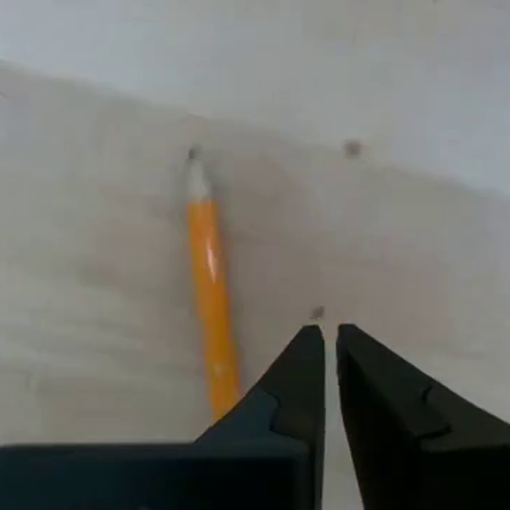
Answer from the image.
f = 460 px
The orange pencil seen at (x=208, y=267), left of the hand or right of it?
Easy: left.
